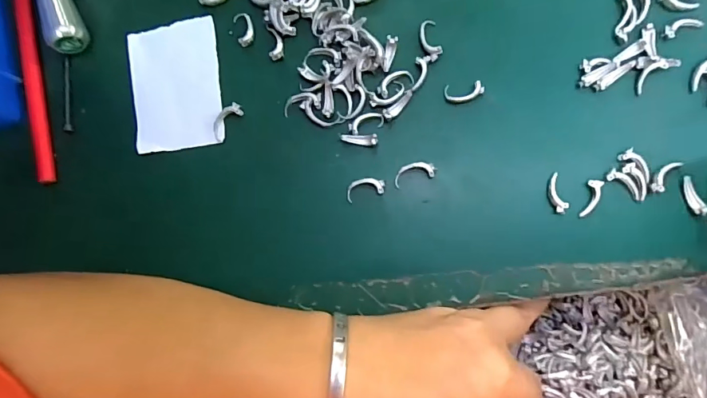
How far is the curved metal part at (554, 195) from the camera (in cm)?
23.6
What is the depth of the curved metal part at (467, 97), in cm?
24.6
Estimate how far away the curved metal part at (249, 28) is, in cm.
26.1
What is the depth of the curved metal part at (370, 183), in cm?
24.8
